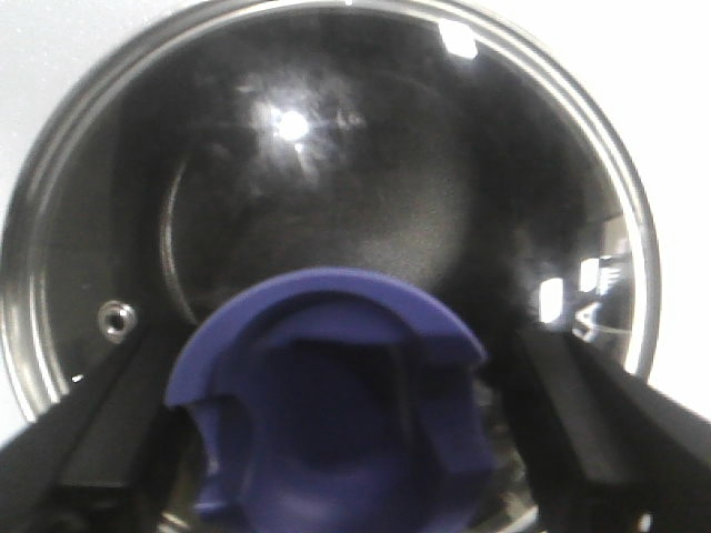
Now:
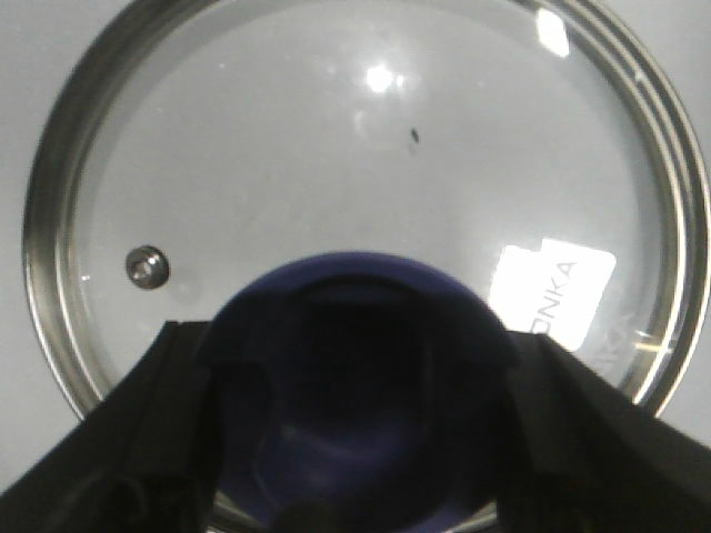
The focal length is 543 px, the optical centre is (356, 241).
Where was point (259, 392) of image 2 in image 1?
moved
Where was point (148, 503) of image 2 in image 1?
on the gripper
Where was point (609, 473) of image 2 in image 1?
on the gripper
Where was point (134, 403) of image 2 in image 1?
on the gripper
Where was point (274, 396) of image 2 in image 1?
moved
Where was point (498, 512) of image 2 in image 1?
on the gripper
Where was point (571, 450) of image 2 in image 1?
on the gripper
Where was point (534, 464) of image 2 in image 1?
on the gripper
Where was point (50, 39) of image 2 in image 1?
out of view
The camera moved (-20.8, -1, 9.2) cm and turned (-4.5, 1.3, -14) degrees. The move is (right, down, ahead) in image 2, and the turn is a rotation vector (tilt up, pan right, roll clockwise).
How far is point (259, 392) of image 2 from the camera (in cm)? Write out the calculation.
Match in image 1: it moved, so can't triangulate
Depth by eye ≈ 9.3 cm
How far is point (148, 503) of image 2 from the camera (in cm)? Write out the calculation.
Match in image 1: it moves with the camera, so can't triangulate
Depth by eye ≈ 7.5 cm
